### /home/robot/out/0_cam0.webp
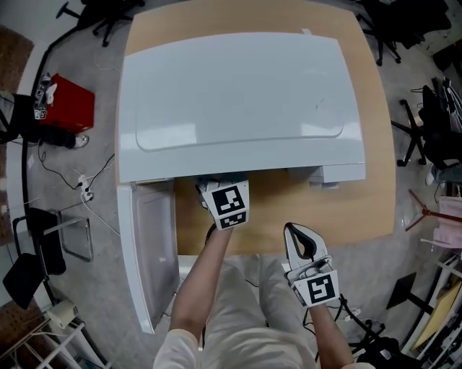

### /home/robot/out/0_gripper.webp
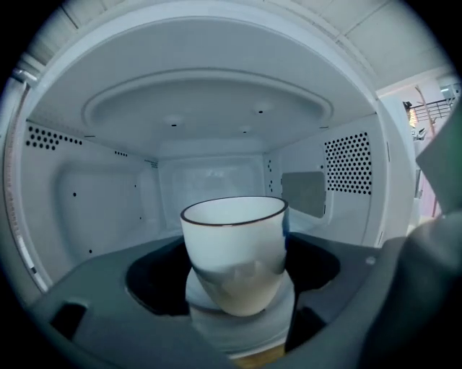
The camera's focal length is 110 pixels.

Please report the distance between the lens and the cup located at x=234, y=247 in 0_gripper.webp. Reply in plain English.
The cup located at x=234, y=247 in 0_gripper.webp sits about 0.051 meters away.
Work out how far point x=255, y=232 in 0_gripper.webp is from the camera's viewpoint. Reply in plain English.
I'd say 0.053 meters.
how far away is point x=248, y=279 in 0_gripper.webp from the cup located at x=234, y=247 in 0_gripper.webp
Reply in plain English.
Around 0.028 meters.
